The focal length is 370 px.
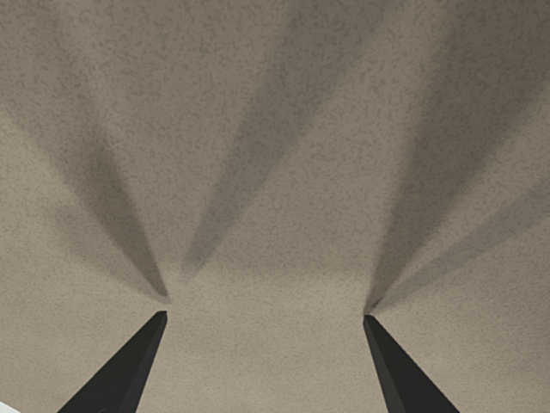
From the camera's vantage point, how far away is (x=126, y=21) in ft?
0.23

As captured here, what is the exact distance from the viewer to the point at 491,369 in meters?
0.14

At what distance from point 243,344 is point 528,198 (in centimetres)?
10.2

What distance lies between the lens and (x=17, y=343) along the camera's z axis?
146mm

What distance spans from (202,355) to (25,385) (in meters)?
0.09

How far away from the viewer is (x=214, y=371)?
151 millimetres

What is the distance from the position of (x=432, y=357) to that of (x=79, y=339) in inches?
5.18

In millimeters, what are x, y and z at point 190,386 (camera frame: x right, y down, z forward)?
(-36, 77, 161)

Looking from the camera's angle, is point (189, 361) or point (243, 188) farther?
point (189, 361)

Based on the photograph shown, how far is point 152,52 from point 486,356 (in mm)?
144

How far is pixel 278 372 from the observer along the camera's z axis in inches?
5.86

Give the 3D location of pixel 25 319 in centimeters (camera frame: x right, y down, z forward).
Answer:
(-9.0, 4.1, 13.5)

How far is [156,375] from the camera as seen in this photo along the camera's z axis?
0.16 meters

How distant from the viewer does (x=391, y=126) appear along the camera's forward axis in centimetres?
8.0

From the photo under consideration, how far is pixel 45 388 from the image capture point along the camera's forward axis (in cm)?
17.0

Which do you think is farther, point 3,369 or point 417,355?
point 3,369

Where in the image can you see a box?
[276, 199]

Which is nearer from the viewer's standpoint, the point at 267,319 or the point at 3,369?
the point at 267,319
